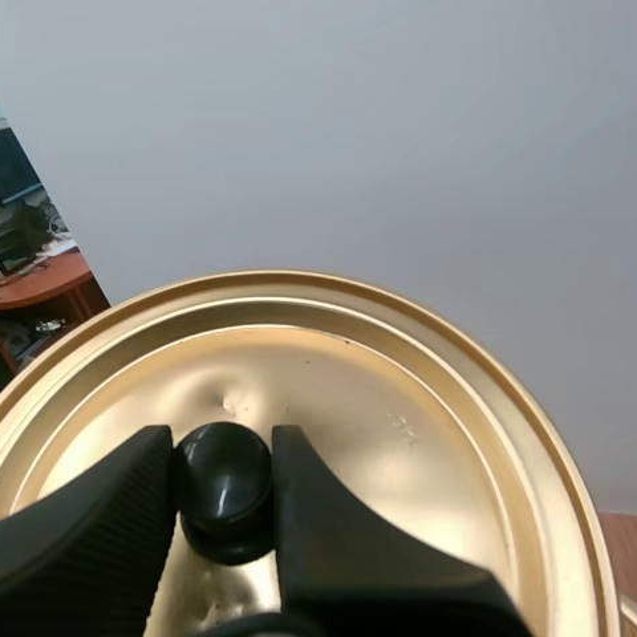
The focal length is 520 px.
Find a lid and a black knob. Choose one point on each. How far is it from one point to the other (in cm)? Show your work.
Lid: pixel (424, 425), depth ~ 14.9 cm
Black knob: pixel (220, 463), depth ~ 11.0 cm
Gap across the image ~ 5.4 cm
Depth gap = 14.9 - 11.0 = 3.9 cm
Total distance = sqrt(gap across the image**2 + depth gap**2) = sqrt(5.4**2 + 3.9**2) = 6.7 cm
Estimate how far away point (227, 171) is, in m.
0.394
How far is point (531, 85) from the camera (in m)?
0.296
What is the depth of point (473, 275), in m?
0.377
